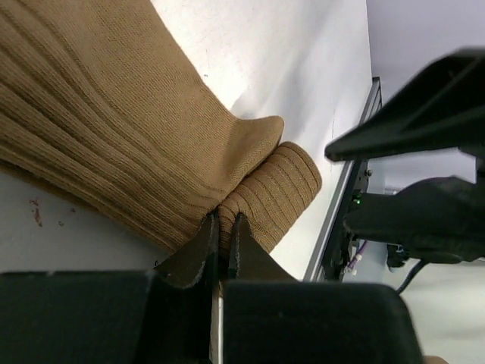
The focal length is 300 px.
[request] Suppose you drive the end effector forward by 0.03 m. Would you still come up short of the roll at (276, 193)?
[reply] no
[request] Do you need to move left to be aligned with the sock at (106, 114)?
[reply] yes
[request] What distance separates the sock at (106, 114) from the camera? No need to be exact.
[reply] 0.10 m
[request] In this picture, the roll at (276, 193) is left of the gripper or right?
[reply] right
